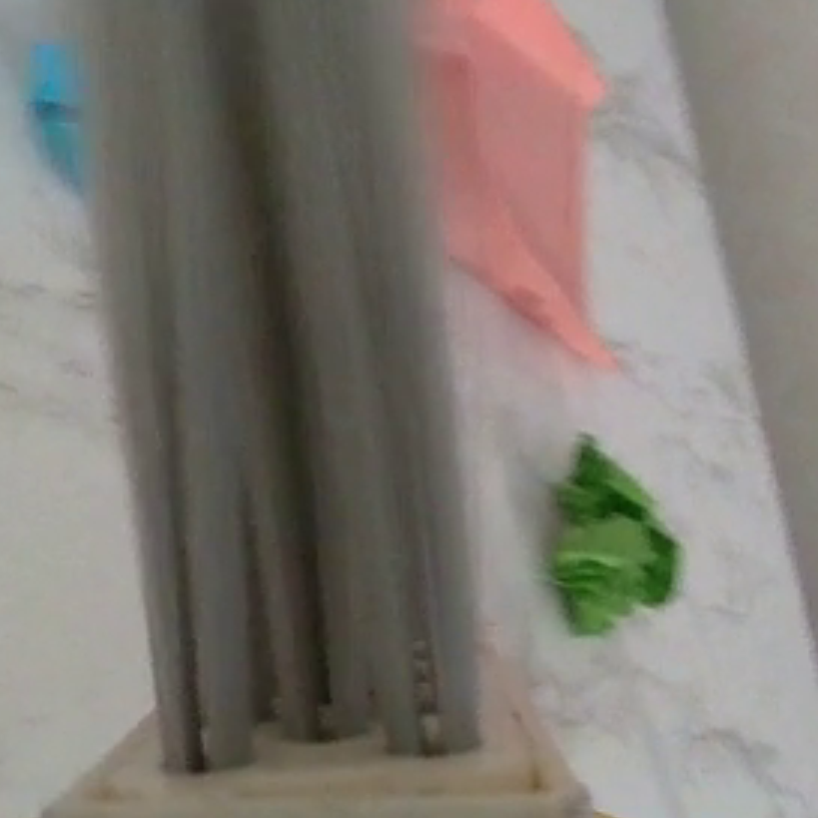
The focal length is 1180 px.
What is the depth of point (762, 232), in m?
0.682
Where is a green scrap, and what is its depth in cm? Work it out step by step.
Position in the image: (615, 555)
Endpoints: (570, 471), (636, 609)
Size in the image = √((636 − 570)² + (609 − 471)²) = 153 px
Physical size ≈ 5.4 cm
Depth = focal length × physical size / size in the image = 1180 × 5.4 / 153 = 41.6 cm
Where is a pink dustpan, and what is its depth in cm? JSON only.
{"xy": [516, 88], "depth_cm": 47.7}
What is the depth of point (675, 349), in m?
0.544
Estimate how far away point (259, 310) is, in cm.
6.2
